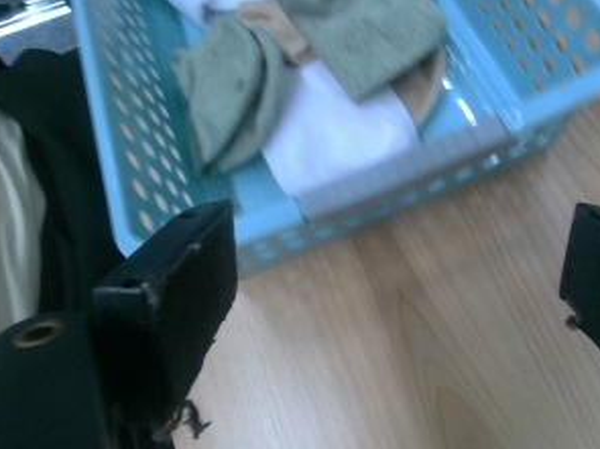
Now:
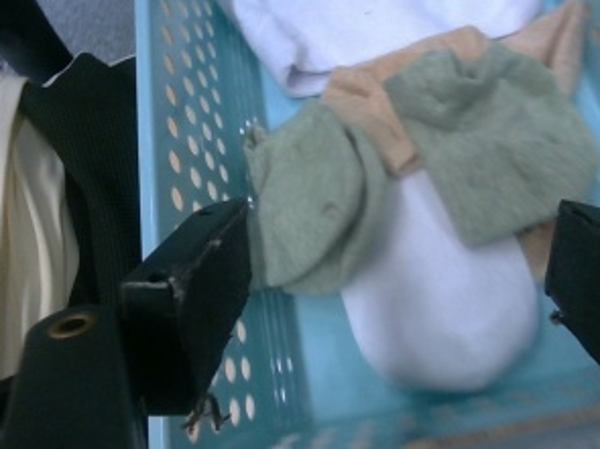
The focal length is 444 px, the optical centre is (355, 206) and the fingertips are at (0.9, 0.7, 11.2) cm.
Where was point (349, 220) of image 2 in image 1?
[255, 87]
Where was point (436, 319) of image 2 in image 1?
[341, 158]
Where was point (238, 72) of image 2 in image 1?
[164, 27]
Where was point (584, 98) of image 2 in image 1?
out of view
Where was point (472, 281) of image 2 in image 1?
[365, 126]
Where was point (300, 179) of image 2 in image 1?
[217, 75]
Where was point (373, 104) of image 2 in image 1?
[274, 24]
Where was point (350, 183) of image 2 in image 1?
[252, 60]
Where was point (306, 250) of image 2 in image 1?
[227, 119]
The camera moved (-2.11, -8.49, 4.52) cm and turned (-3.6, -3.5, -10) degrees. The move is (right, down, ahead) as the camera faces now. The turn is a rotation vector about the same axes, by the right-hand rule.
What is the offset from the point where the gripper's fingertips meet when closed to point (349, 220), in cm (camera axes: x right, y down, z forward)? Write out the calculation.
Same point in image 1: (255, 87)
Lens distortion: small
Corrected for the turn = (255, 87) rotated by (3.6, 3.5, 10) degrees = (306, 45)
Parallax in y = 45 - 220 = -175 px
Pixels from centre = 45 - 206 = -161 px
Depth = (focal length * move down - pixels from centre * move ahead) / parallax = (444 * (-8.49) - (-161) * 4.52) / (-175) = (-3769.56 - (-727.72)) / (-175) = -3041.84 / (-175) = 17.4 cm
Right of the camera = (x - centre x) * depth / focal length = (349 - 355) * 17.4 / 444 = -0.2 cm
Down from the camera = (y - centre y) * depth / focal length = (220 - 206) * 17.4 / 444 = 0.5 cm
From the fingertips = (right, down, depth) - fingertips = (-0.2, 0.5, 17.4) - (0.9, 0.7, 11.2) = (-1.1, -0.2, 6.2) cm
Is that point where the fingertips would close? no
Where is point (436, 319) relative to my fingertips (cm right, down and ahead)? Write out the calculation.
Same point in image 1: (341, 158)
Lens distortion: small
Corrected for the turn = (341, 158) rotated by (3.6, 3.5, 10) degrees = (379, 130)
Parallax in y = 130 - 319 = -189 px
Pixels from centre = 130 - 206 = -76 px
Depth = (focal length * move down - pixels from centre * move ahead) / parallax = (444 * (-8.49) - (-76) * 4.52) / (-189) = (-3769.56 - (-343.52)) / (-189) = -3426.04 / (-189) = 18.1 cm
Right of the camera = (x - centre x) * depth / focal length = (436 - 355) * 18.1 / 444 = 3.3 cm
Down from the camera = (y - centre y) * depth / focal length = (319 - 206) * 18.1 / 444 = 4.6 cm
From the fingertips = (right, down, depth) - fingertips = (3.3, 4.6, 18.1) - (0.9, 0.7, 11.2) = (2.4, 3.9, 6.9) cm
Is that point where the fingertips would close? no
